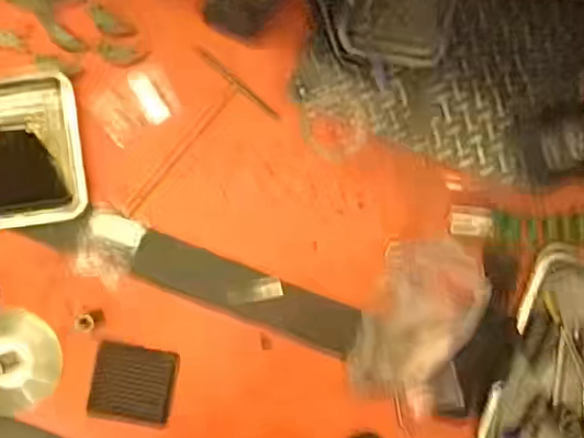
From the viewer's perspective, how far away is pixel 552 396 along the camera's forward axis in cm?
122.8

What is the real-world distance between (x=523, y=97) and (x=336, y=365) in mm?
588

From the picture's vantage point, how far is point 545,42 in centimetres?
121.7

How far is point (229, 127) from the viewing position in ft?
3.991

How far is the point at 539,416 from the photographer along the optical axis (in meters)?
1.232

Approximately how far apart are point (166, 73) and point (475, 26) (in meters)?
0.556

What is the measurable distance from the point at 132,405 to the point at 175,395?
7.8cm

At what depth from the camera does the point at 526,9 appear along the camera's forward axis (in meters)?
1.210

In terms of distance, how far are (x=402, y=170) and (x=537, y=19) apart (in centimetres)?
35.5

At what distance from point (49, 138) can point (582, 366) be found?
40.82 inches

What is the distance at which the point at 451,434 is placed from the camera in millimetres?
1192

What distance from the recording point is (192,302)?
123.0cm

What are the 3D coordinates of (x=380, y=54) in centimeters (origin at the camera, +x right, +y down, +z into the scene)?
(15.7, -29.4, 121.4)

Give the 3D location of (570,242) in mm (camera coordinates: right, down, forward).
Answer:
(513, 43, 1255)

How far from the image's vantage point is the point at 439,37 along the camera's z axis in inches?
47.69

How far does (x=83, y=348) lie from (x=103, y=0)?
623 millimetres

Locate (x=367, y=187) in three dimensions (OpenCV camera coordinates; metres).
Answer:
(0.132, -0.056, 1.192)

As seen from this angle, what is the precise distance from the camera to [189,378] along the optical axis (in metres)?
1.233
